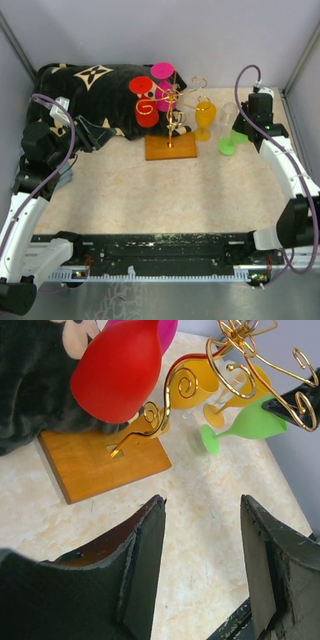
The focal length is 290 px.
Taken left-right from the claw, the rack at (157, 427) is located 0.067 metres to the left.
